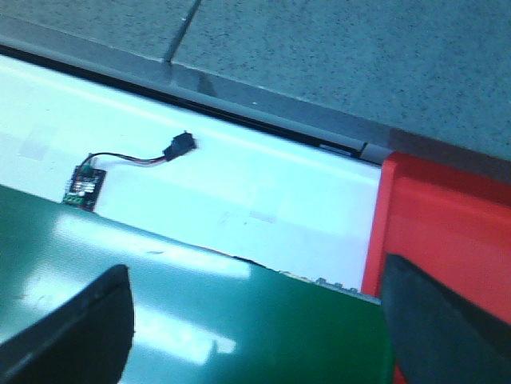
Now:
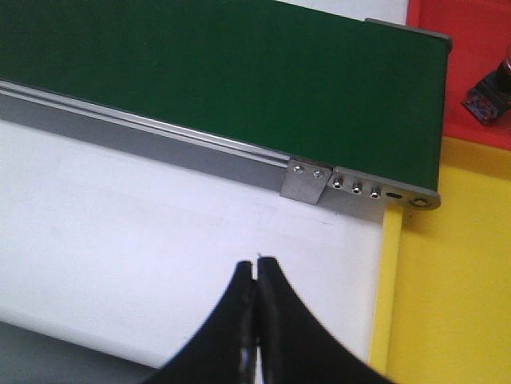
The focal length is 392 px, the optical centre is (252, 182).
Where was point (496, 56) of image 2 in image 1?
[465, 275]
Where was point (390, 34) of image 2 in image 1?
[339, 303]
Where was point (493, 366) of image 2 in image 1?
out of view
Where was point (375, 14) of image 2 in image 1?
[341, 220]
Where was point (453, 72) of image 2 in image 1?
hidden
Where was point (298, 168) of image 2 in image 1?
out of view
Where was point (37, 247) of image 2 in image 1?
out of view
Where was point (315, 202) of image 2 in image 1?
out of view
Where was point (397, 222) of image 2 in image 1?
out of view
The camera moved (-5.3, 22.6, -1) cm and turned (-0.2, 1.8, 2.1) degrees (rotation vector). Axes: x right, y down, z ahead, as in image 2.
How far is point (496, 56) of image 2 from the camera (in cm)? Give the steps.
Match in image 1: (465, 275)
Lens distortion: small
Without the rotation = (465, 275) rotated by (0.2, -1.8, -2.1) degrees = (452, 265)
Parallax in y = 265 - 56 = 209 px
Pixels from centre = 265 - 182 = 83 px
Depth = (focal length * move down - pixels from centre * move ahead) / parallax = (392 * 22.6 - 83 * (-1)) / 209 = (8859.2 - (-83)) / 209 = 8942.2 / 209 = 42.8 cm
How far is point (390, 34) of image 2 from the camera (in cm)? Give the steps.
Match in image 1: (339, 303)
Lens distortion: small
Without the rotation = (339, 303) rotated by (0.2, -1.8, -2.1) degrees = (330, 298)
Parallax in y = 298 - 34 = 264 px
Pixels from centre = 298 - 182 = 116 px
Depth = (focal length * move down - pixels from centre * move ahead) / parallax = (392 * 22.6 - 116 * (-1)) / 264 = (8859.2 - (-116)) / 264 = 8975.2 / 264 = 34.0 cm
